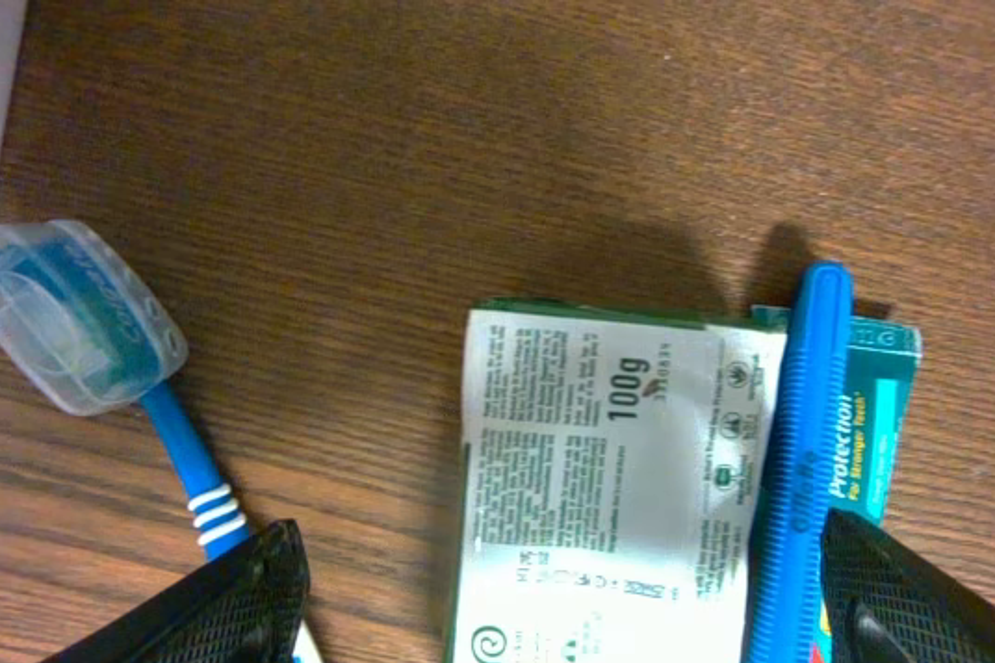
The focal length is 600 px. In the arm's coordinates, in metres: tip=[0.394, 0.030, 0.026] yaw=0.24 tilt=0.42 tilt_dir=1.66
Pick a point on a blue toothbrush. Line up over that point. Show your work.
Blue toothbrush: pixel (799, 452)
Where the gripper would land: (536, 536)
Gap right in the picture ≈ 0.049 m
Gap up in the picture ≈ 0.013 m
Picture right, in the arm's axes = (cos(yaw), sin(yaw)) = (cos(0.24), sin(0.24)) = (0.971, 0.238)
Picture up, in the arm's axes = (-sin(yaw), cos(yaw)) = (-0.238, 0.971)
Move = gap right × picture right + gap up × picture up = 0.049 × (0.971, 0.238) + 0.013 × (-0.238, 0.971) = (0.044, 0.024) m
Goal = tip + move = (0.394, 0.030) + (0.044, 0.024) = (0.438, 0.054) m
Length of the move = √(0.044² + 0.024²) = 0.050 m
Lined up to begin with (within 0.02 m)? 0.050 ≥ 0.02, so no
